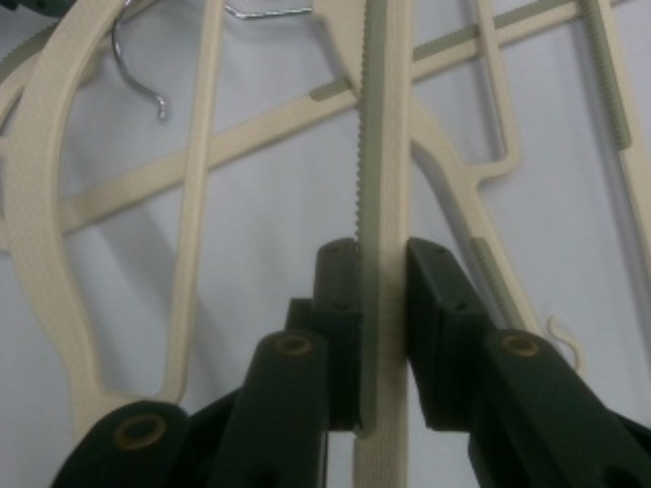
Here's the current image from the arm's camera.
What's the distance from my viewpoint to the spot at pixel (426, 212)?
183 mm.
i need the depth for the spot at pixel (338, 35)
184 mm.
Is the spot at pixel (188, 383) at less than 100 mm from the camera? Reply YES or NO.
NO.
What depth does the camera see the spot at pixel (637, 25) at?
201 mm.
